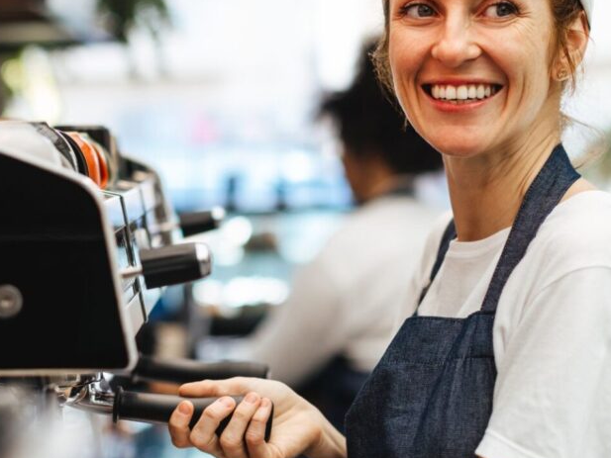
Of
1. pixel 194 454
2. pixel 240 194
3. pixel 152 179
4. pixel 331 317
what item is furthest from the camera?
pixel 240 194

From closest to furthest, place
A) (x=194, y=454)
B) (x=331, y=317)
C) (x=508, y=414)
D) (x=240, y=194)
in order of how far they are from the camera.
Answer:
(x=508, y=414)
(x=331, y=317)
(x=194, y=454)
(x=240, y=194)

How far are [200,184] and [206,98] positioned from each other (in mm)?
390

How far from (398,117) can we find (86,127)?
112 centimetres

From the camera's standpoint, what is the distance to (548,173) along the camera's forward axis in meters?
1.07

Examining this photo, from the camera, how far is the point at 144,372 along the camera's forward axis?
132cm

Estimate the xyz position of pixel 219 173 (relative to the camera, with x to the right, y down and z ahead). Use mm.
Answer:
(-335, -216, 3825)

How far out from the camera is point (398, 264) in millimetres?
2033

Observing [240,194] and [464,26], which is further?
[240,194]

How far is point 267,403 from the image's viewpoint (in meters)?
1.05

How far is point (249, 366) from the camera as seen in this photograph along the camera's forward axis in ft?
4.15

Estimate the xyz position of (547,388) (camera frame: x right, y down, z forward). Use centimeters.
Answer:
(22, 14, 89)

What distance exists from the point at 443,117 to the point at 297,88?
295cm

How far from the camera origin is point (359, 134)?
2.20 meters

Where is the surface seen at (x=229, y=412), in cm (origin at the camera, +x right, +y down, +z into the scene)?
(-8, 19, 103)

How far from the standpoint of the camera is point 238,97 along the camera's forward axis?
3980 mm

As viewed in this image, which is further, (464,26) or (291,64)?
(291,64)

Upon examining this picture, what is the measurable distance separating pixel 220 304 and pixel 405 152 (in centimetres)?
173

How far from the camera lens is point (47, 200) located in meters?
0.70

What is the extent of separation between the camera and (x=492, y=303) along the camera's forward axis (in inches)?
40.0

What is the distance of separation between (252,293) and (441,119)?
2.77m

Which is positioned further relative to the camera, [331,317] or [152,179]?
[331,317]

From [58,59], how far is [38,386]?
3054 millimetres
